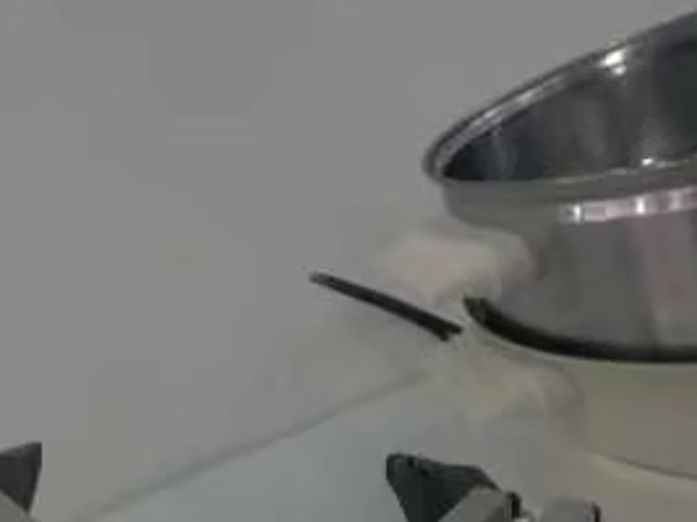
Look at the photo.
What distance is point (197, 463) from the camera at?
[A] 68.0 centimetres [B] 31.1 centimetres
[A] 68.0 centimetres

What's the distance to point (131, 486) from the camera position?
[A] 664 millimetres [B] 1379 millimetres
[A] 664 millimetres

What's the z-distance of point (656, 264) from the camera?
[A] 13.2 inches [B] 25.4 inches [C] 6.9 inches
[A] 13.2 inches

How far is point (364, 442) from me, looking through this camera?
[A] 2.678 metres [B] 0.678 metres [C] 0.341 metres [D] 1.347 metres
[B] 0.678 metres

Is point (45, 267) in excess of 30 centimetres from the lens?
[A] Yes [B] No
[A] Yes

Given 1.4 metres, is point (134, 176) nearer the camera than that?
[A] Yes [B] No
[A] Yes

